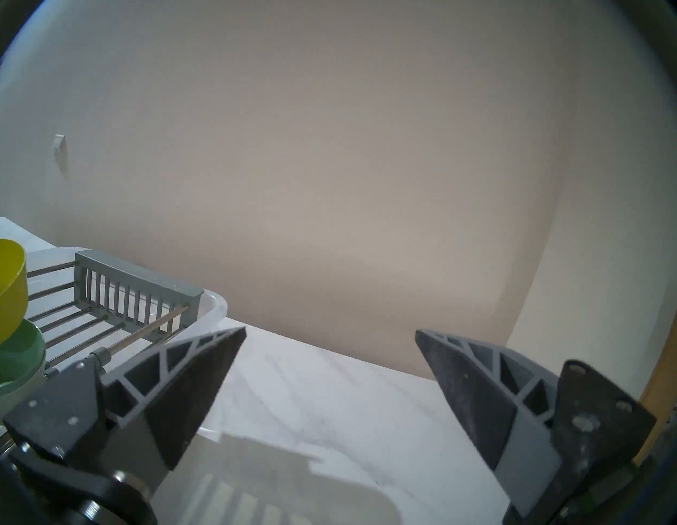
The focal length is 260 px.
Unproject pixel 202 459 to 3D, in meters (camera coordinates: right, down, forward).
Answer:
(-0.195, 0.286, 0.330)

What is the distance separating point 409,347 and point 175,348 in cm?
105.7

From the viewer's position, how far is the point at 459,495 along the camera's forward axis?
37.2 centimetres

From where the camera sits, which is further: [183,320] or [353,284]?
[353,284]

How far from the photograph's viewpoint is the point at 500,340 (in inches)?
39.41

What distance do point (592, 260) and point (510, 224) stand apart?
0.301 metres

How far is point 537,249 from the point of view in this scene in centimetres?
92.9

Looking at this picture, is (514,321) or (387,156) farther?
(514,321)

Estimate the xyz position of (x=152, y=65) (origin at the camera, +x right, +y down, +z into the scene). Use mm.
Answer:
(-771, -816, 874)

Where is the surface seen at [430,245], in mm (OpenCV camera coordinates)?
(338, -62, 953)

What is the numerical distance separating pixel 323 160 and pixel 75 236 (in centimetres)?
122.4

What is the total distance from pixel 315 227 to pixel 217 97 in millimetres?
619

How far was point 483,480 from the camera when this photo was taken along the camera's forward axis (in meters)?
0.412

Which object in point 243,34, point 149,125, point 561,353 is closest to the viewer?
point 561,353

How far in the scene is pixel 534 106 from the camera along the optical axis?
2.727 feet

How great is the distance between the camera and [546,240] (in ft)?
3.036

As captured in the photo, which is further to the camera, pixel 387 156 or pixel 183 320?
pixel 387 156

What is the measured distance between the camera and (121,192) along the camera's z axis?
977 mm

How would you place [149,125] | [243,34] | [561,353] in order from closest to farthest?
1. [561,353]
2. [243,34]
3. [149,125]

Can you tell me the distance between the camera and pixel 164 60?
87.0cm

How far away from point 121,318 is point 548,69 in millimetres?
1475

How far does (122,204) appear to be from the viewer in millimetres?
986

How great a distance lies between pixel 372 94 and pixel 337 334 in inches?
35.39
